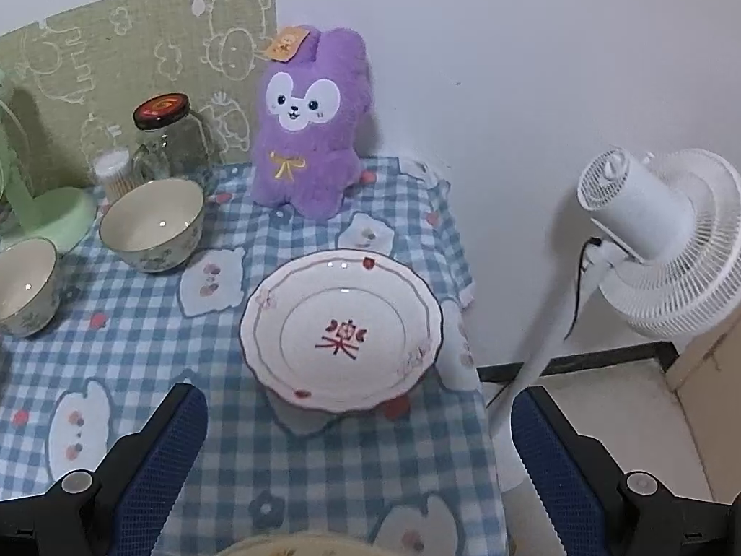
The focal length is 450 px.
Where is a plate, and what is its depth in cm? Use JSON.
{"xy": [343, 328], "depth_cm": 41.4}
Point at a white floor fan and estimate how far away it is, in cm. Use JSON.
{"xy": [680, 221], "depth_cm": 47.1}
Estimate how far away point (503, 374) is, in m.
1.110
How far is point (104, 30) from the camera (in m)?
0.440
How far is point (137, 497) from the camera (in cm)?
7.3
